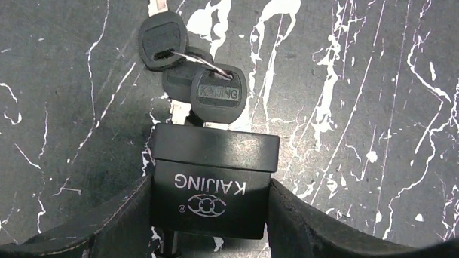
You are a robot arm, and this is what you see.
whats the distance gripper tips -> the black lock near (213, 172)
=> 2.0 cm
